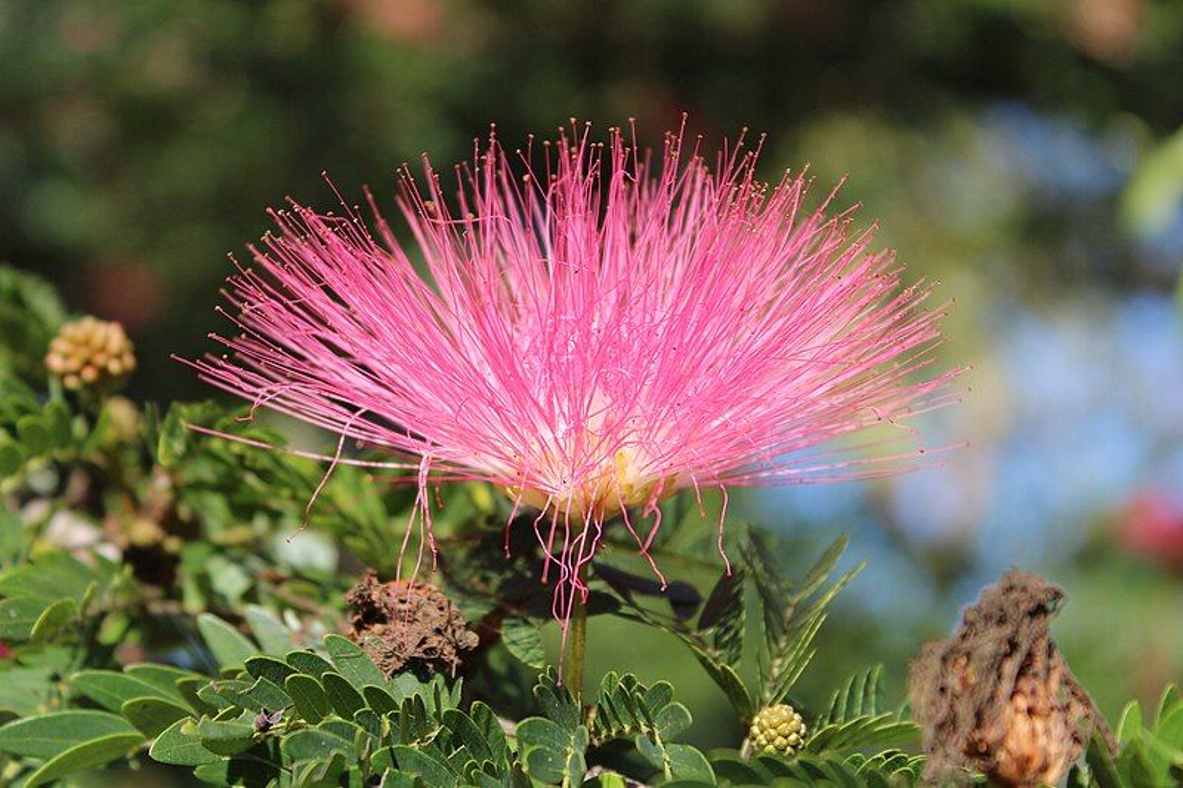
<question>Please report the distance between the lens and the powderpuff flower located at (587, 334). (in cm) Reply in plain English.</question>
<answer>The powderpuff flower located at (587, 334) appears at a camera distance of 17.2 centimeters.</answer>
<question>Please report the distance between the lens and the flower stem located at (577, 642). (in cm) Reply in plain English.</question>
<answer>The flower stem located at (577, 642) appears at a camera distance of 16.3 centimeters.</answer>
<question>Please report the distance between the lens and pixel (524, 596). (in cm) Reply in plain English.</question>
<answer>Pixel (524, 596) appears at a camera distance of 17.6 centimeters.</answer>
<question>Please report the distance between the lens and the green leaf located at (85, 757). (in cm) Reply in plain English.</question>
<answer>The green leaf located at (85, 757) appears at a camera distance of 17.1 centimeters.</answer>
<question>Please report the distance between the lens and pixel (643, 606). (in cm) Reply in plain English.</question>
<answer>Pixel (643, 606) appears at a camera distance of 17.6 centimeters.</answer>
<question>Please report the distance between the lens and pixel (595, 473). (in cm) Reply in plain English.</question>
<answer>Pixel (595, 473) appears at a camera distance of 17.1 centimeters.</answer>
